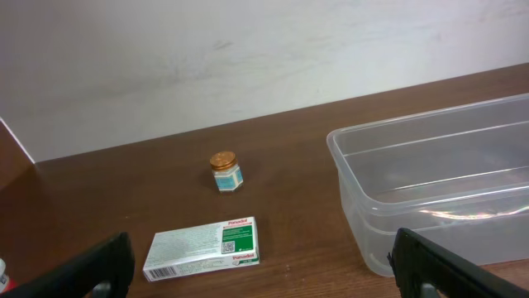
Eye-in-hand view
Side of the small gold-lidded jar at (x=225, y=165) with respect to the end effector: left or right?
left
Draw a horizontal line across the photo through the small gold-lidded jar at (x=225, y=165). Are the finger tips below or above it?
below
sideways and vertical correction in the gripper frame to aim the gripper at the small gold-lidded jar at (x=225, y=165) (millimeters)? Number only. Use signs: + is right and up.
(-58, -119)
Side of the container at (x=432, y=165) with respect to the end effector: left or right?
right
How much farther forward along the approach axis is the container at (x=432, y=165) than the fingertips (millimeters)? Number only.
213
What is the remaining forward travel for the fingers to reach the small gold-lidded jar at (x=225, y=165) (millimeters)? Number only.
267
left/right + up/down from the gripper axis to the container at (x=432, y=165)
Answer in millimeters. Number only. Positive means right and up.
(204, -88)
